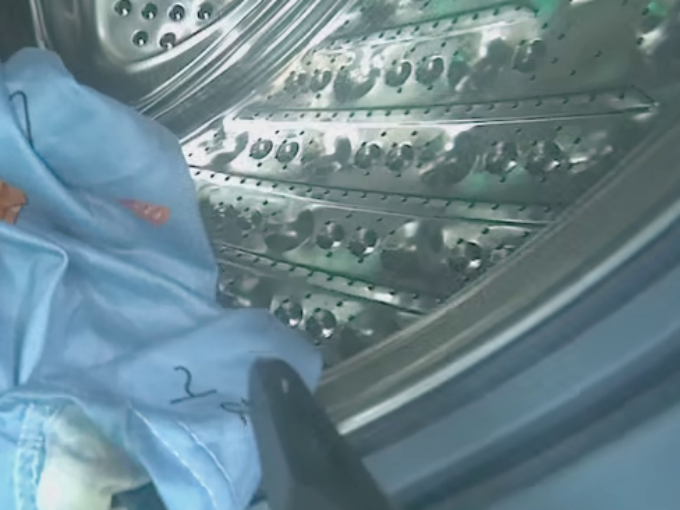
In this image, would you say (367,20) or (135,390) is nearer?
(135,390)

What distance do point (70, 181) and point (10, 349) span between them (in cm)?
4.1

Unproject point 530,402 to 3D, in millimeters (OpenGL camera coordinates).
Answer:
(37, -30, -156)

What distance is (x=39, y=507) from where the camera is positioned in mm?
132

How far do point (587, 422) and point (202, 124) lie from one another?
0.265 m

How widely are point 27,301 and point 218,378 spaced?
0.047m

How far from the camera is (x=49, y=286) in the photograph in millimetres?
147

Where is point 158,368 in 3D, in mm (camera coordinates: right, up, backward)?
(-40, -26, -151)

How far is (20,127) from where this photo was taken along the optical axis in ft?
0.466

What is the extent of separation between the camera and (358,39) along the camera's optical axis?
0.343 meters

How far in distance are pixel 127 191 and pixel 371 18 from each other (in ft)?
0.714

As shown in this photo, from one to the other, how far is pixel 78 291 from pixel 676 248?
121 mm

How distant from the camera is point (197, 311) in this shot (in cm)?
16.4

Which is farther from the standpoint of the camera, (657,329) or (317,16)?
(317,16)

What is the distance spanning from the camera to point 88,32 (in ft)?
1.115

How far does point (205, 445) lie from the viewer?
0.472 ft

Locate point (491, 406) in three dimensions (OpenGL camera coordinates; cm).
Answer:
(3.0, -3.2, -15.9)

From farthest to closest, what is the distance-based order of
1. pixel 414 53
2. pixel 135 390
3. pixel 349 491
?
pixel 414 53
pixel 135 390
pixel 349 491

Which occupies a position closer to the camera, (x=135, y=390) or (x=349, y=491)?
(x=349, y=491)

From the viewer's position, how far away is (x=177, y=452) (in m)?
0.140

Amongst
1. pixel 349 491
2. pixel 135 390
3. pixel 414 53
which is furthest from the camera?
pixel 414 53

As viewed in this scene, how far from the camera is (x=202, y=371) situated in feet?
0.508

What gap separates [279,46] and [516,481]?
10.50 inches
